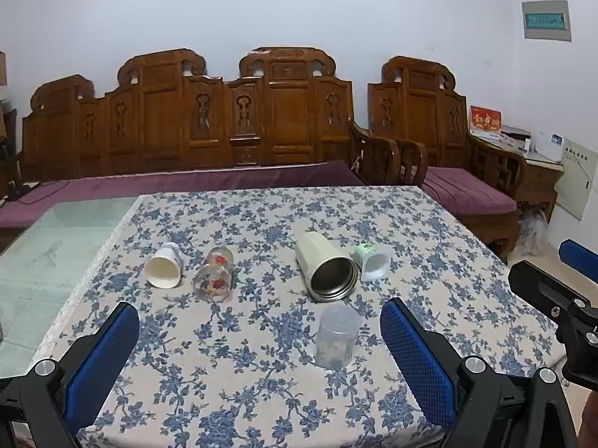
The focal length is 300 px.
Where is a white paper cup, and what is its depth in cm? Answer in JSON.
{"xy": [164, 268], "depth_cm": 54.1}
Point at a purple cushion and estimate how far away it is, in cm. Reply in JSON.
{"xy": [455, 189], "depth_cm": 119.3}
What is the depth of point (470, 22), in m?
1.289
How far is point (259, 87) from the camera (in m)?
1.507
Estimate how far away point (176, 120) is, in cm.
154.2
